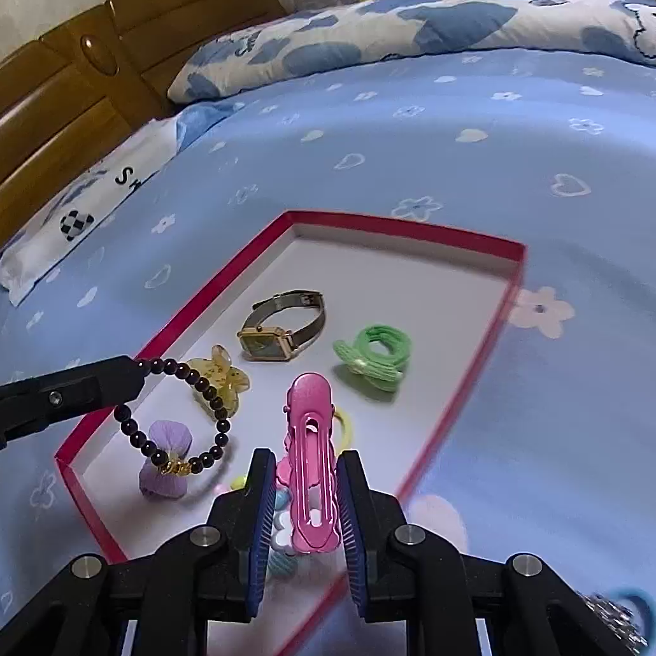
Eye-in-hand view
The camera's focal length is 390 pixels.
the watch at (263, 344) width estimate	65mm.
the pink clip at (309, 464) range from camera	124mm.
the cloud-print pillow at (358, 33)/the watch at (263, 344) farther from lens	The cloud-print pillow.
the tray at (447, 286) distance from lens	247mm.
